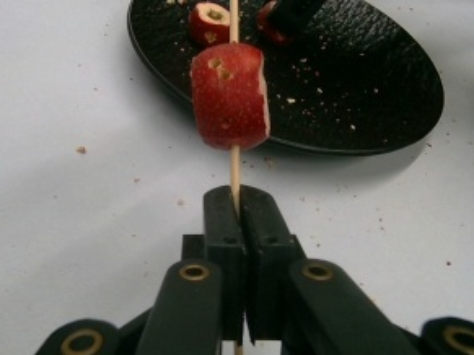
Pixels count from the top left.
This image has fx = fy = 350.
- Give me the range from the camera to the hawthorn near (228,96). In centimetres, please. Format: JSON
- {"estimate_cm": 8.8}
- Find the true width of the hawthorn near (228,96). In centimetres, please. Format: JSON
- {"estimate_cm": 1.9}
